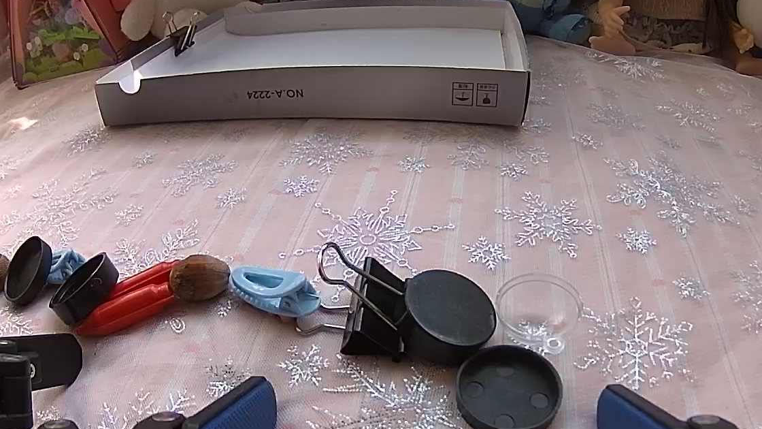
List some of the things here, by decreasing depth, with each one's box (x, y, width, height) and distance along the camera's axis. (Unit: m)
- black binder clip: [164, 11, 38, 46]; 0.386 m
- clear plastic lid: [495, 273, 87, 83]; 0.186 m
- light blue clip: [47, 249, 38, 36]; 0.180 m
- black round cap: [4, 236, 48, 70]; 0.178 m
- red plastic clip: [76, 261, 102, 75]; 0.170 m
- light blue clip: [229, 267, 92, 52]; 0.168 m
- black round cap: [400, 270, 97, 96]; 0.166 m
- black binder clip: [318, 242, 179, 125]; 0.165 m
- black round cap: [50, 253, 69, 75]; 0.161 m

